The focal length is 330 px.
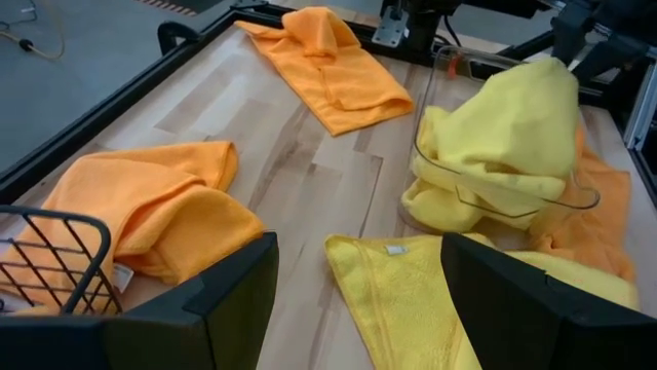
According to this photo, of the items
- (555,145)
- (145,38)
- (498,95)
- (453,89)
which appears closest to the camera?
(555,145)

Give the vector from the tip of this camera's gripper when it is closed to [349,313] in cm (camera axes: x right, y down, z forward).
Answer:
(0.7, 9.6, 19.5)

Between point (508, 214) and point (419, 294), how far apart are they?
109 millimetres

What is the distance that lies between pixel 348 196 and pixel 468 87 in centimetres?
32.1

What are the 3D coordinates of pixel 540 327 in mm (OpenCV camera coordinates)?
(40, 27, 63)

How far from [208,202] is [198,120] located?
0.184 meters

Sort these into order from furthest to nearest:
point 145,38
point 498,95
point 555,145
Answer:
1. point 145,38
2. point 498,95
3. point 555,145

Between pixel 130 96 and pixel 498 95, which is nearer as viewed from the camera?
pixel 498 95

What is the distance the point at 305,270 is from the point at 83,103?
1.965 metres

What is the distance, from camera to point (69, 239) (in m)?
0.286

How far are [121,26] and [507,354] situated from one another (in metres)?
2.907

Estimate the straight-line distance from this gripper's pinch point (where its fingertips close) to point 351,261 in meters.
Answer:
0.210

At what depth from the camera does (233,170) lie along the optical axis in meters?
0.394

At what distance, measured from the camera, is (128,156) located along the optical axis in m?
0.367

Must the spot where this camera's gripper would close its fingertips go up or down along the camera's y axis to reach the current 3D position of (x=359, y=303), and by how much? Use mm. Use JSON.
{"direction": "down", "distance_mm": 85}

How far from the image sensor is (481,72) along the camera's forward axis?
55.9cm

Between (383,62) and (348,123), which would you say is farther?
(383,62)

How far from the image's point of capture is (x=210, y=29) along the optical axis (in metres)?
0.601

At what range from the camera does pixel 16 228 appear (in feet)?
1.069

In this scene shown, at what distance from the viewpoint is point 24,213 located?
20.3cm

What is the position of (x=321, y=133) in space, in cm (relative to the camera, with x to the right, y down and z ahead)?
(-1.3, -7.7, 46.6)

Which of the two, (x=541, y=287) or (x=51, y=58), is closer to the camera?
(x=541, y=287)

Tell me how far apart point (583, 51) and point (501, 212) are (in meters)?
0.174

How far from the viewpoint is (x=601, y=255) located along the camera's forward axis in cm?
34.1

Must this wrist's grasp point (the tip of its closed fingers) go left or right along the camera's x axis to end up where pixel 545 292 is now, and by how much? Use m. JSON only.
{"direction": "right", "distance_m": 0.033}

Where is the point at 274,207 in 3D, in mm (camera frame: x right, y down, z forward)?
(-64, 22, 375)

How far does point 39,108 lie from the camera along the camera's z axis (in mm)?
1670
